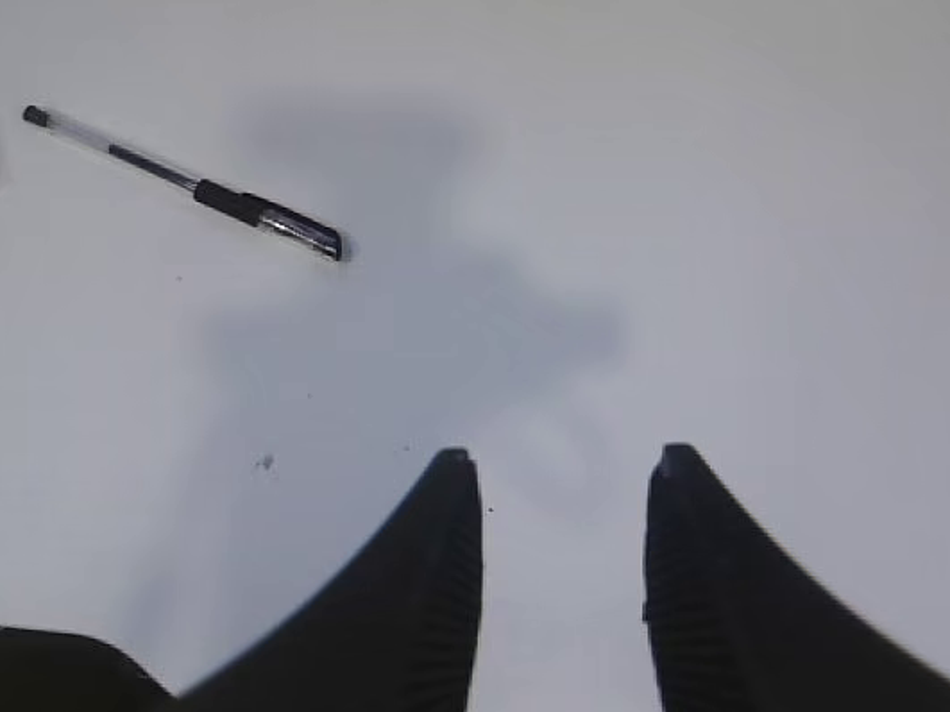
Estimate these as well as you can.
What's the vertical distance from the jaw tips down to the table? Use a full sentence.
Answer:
To bring its tips level with the table, the hand must descend 0.257 meters.
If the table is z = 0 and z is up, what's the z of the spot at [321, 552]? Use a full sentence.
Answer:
Measured up from the table, the spot at [321, 552] is at 0.000 meters.
